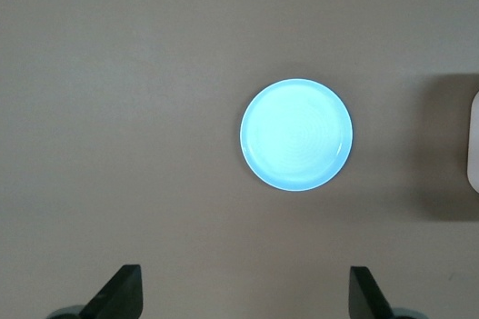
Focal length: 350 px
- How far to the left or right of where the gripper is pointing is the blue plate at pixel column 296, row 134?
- 0.06 metres to the right, roughly.
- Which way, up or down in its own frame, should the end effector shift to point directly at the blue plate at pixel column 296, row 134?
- Move the gripper up.
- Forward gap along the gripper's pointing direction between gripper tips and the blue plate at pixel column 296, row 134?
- Roughly 0.44 metres ahead of the tips.
